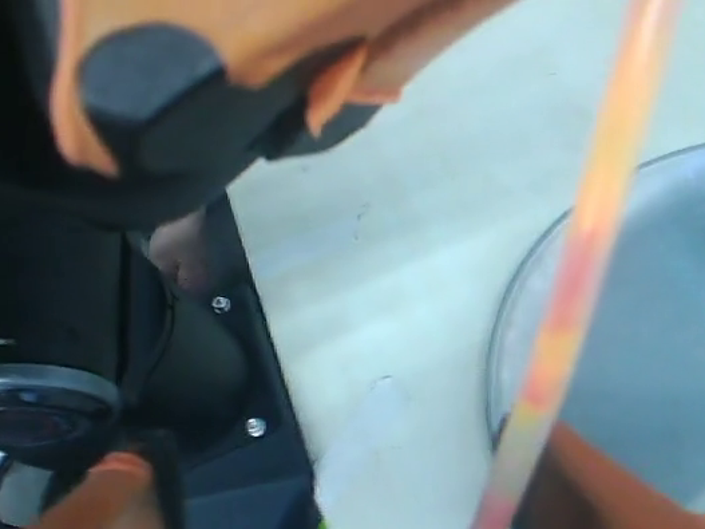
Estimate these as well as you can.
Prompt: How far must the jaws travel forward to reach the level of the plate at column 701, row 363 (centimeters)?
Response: about 16.7 cm

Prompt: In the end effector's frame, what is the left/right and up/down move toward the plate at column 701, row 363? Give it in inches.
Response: right 6.4 in and down 2.4 in

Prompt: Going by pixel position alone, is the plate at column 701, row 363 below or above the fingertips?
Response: above

